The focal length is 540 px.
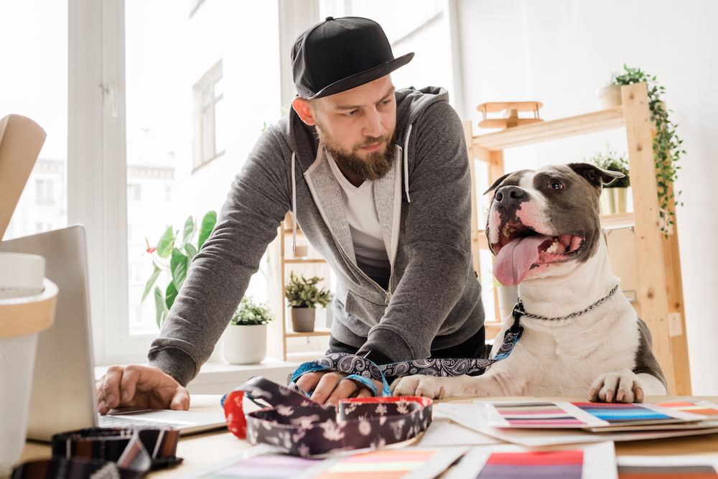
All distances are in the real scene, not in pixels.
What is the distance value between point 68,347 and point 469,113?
3.80 meters

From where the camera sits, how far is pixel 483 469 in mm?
414

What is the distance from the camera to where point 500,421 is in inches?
21.3

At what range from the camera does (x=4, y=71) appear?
2.36 meters

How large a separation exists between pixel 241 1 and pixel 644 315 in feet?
8.96

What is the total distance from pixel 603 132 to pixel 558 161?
34 cm

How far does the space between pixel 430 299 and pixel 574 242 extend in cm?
38

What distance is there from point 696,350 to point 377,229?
2.13m

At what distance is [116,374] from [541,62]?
11.1 feet

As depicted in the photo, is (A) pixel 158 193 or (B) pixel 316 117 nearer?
(B) pixel 316 117

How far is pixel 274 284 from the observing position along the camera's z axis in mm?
2660

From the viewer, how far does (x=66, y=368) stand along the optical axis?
0.53 metres

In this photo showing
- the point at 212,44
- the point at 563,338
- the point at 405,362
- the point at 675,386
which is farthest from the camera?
the point at 212,44

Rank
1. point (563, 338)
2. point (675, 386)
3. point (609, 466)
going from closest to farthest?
1. point (609, 466)
2. point (563, 338)
3. point (675, 386)

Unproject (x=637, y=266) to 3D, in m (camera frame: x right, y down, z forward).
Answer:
(1.30, 0.13, 2.52)

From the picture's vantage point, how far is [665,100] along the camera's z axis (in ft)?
9.20

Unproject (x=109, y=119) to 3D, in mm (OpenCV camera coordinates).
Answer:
(-1168, -561, 2518)

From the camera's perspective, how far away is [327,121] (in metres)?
1.39

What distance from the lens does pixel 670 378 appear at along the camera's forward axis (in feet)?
7.83

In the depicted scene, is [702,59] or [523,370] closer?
[523,370]

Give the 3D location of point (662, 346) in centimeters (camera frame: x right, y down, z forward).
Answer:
(135, 48, 239)

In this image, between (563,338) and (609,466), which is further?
(563,338)

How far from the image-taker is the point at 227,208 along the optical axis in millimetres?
1407
